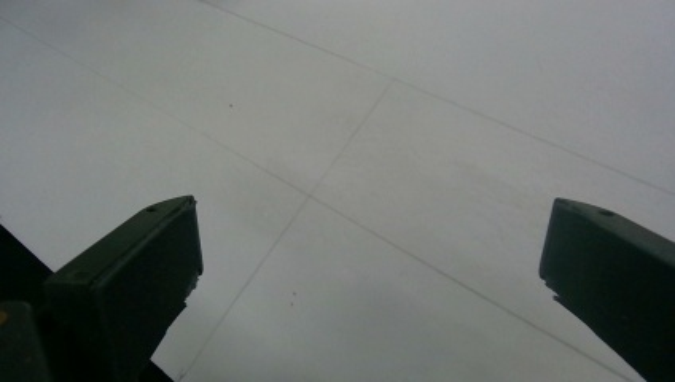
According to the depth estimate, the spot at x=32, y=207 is 20.7 centimetres from the camera.
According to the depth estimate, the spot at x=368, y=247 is 17.6 centimetres from the camera.
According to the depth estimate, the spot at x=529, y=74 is 20.9 centimetres from the camera.
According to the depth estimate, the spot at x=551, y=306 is 15.6 centimetres from the camera.
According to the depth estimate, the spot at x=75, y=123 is 23.1 centimetres from the camera.
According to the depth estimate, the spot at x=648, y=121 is 18.8 centimetres from the camera.
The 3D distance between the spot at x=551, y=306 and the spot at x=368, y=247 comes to 8.7 centimetres.
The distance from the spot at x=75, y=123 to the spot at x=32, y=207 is 6.1 centimetres.
